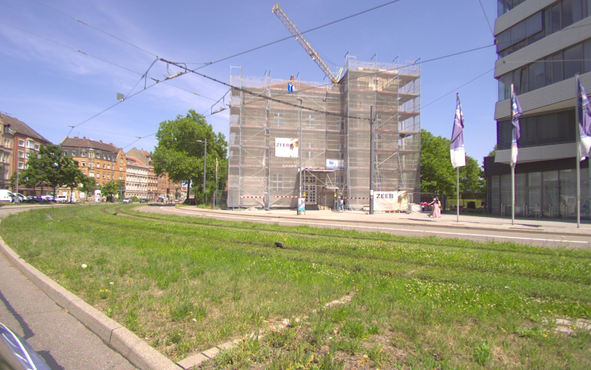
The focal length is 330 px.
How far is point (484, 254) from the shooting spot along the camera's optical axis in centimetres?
857

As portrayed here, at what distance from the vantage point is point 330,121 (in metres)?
37.2

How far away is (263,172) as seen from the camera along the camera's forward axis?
35233mm

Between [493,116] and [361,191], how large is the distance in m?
13.7

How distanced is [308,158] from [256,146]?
5924 millimetres

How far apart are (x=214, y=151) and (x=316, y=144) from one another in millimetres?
31891

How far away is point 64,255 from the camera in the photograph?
23.7 ft

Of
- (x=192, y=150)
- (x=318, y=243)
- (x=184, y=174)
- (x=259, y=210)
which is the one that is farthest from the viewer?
(x=192, y=150)

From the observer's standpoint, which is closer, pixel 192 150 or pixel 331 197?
pixel 331 197

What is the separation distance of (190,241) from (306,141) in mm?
25426

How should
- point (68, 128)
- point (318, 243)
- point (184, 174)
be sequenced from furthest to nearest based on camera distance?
point (184, 174), point (68, 128), point (318, 243)

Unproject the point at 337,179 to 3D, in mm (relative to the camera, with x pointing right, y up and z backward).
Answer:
(4772, 587, -37655)

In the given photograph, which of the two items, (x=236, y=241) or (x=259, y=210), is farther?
(x=259, y=210)

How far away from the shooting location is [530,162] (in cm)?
2896

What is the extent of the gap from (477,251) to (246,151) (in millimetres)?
28343

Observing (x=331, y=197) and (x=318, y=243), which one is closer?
(x=318, y=243)

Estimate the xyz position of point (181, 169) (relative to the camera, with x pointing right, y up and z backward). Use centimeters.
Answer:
(-1886, 258, -5362)

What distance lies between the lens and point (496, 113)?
29383mm

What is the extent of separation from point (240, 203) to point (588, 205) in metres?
28.5

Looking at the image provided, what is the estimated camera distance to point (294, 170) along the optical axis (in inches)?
1372

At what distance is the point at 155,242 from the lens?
10.2m

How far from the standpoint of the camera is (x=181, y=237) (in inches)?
474

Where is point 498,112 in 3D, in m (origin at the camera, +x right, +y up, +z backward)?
(17.60, 6.14, -29.15)
